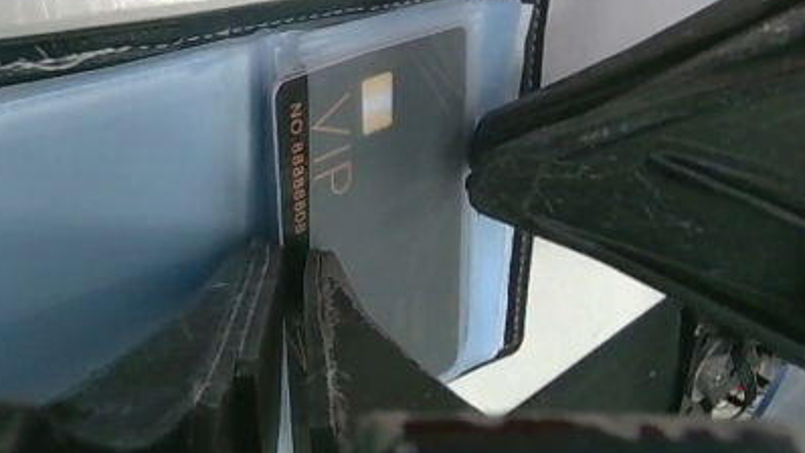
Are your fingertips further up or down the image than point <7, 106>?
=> down
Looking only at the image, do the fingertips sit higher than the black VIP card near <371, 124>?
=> no
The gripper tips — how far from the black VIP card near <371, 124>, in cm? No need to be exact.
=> 3 centimeters
